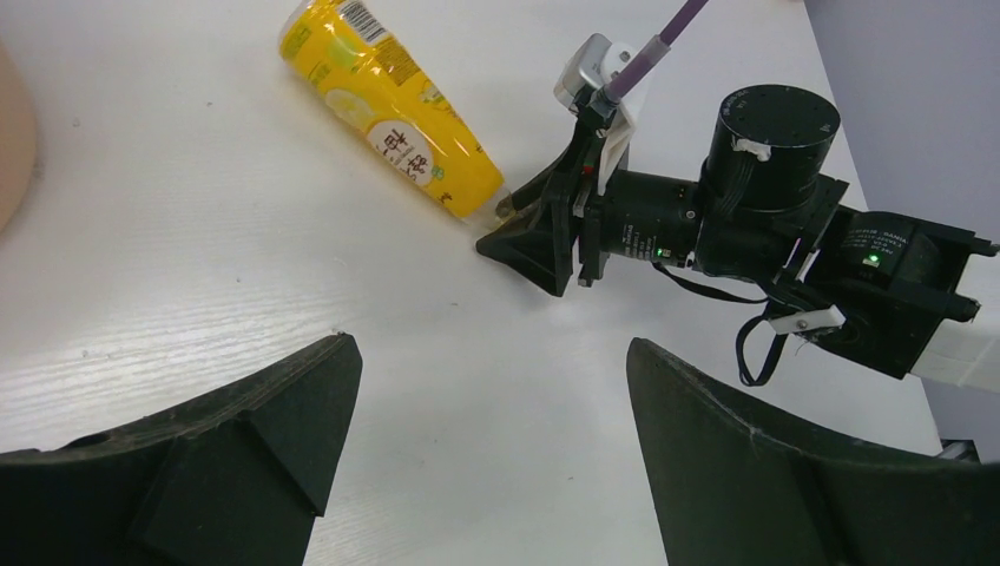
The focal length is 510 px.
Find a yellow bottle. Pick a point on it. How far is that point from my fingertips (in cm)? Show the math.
Where the fingertips would meet: at (490, 345), depth ≈ 14.9 cm
Yellow bottle: at (344, 53), depth ≈ 32.8 cm
Ahead = object depth - fingertip depth = 32.8 - 14.9 = 17.9 cm
Right of the fingertips ≈ -10.0 cm
Down from the fingertips ≈ -16.8 cm
Straight-line distance = √(ahead² + right² + down²) = √(17.9² + (-10.0)² + (-16.8)²) = 26.5 cm
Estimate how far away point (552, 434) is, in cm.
41.2
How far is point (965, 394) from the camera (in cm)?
64.9
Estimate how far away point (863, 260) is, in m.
0.272
